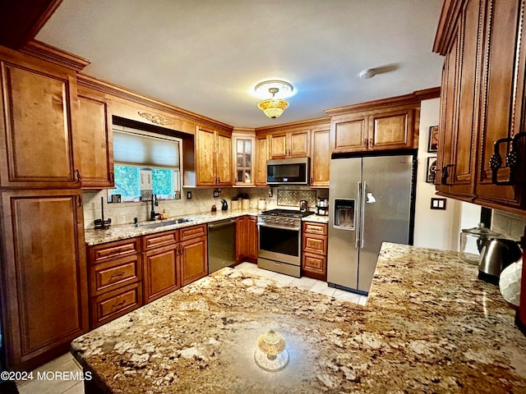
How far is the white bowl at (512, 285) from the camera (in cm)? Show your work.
Edge pixels: (520, 258), (517, 306)
Real size: about 20.1 cm
Apparent size = sqrt((520 - 517)^2 + (306 - 258)^2) = 48 px
Focal length: about 220 px
Depth = focal length * real size / apparent size = 220 * 20.1 / 48 = 92.1 cm
